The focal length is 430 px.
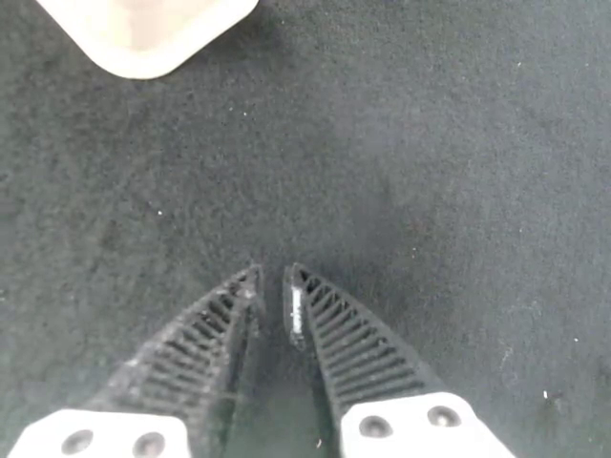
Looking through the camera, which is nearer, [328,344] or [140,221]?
[328,344]

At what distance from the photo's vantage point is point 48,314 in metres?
0.128

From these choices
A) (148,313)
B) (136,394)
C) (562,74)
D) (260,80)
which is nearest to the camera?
(136,394)

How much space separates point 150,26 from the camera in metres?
0.150

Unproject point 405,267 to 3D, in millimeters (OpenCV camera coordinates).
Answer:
(42, 18, 173)

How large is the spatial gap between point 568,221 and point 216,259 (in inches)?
6.64

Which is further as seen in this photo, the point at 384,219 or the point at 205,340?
the point at 384,219

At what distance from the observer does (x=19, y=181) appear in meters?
0.131

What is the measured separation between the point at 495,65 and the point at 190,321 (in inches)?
7.31

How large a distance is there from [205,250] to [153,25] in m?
0.080

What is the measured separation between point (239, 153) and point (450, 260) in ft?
0.319

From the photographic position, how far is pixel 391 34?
0.617 feet

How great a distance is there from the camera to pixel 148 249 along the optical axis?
14.1cm

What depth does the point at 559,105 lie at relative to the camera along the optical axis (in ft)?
0.715

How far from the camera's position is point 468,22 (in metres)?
0.205

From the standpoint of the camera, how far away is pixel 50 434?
72 mm

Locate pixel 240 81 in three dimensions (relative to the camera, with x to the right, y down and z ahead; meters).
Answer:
(-0.022, -0.052, 0.161)

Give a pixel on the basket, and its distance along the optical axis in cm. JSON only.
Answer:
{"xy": [144, 39], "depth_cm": 14.9}
